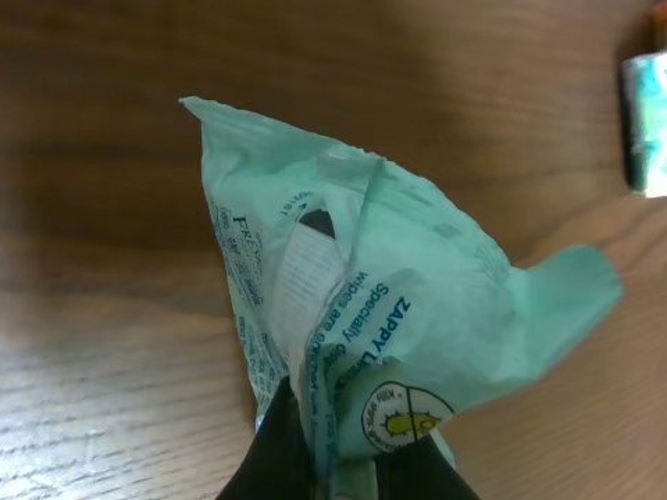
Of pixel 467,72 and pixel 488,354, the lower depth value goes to pixel 488,354.
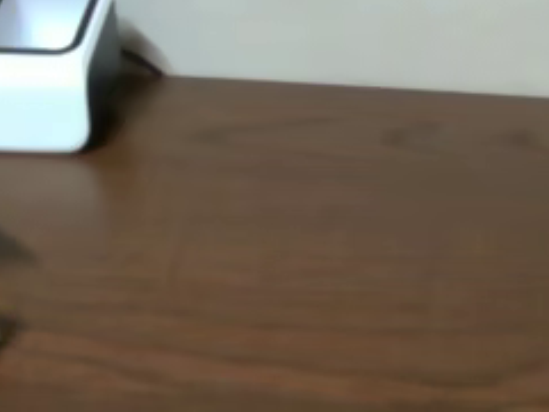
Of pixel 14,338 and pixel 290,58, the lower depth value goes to pixel 14,338.
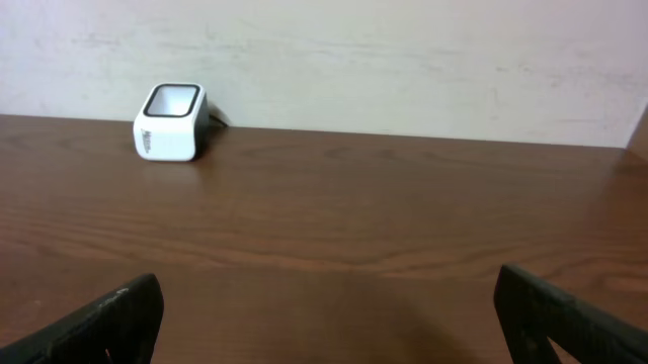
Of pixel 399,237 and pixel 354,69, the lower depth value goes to pixel 399,237.
